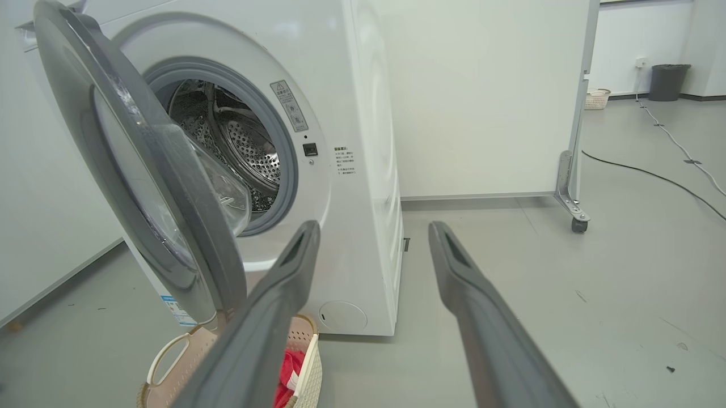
The distance between the lens and the spot at column 275, row 78 is 16.0 in.
The distance between the lens and the spot at column 408, row 146 is 42.0 in.
The distance between the lens and the spot at column 661, row 133 is 64.5 in.
The distance between the lens and the spot at column 436, row 307 is 27.8 in.
The distance between the lens and the spot at column 176, row 80 is 17.2 in.
The distance between the lens and the spot at column 623, row 16 is 95.7 in.
From where the picture was taken, the spot at column 129, row 80 is about 8.9 in away.
